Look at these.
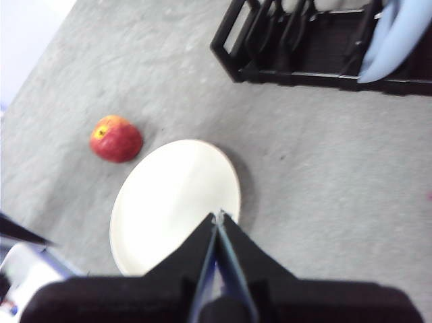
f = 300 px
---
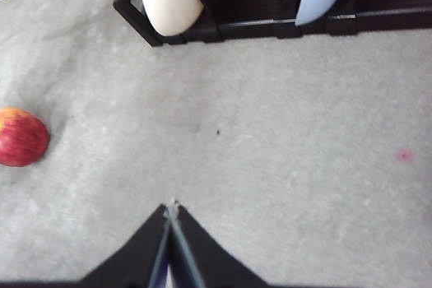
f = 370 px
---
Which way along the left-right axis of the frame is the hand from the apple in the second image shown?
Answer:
right
